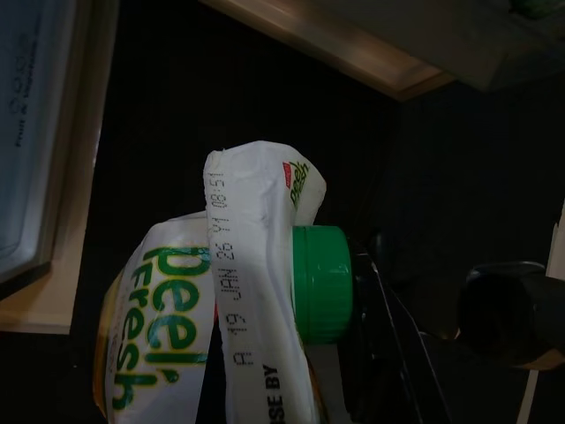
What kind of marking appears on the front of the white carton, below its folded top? The front of the carton bears large green brand lettering with a yellow outline.
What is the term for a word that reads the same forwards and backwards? Such a word is called a palindrome.
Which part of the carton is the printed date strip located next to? The printed date strip is next to the carton's cap.
what is distance of the green screw cap at x=323, y=284 to the camera
(Unit: cm) Roughly is fine. Just the number. 7
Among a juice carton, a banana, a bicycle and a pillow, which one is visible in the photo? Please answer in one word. Carton.
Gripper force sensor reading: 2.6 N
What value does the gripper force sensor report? The gripper force sensor reports 2.6 N.
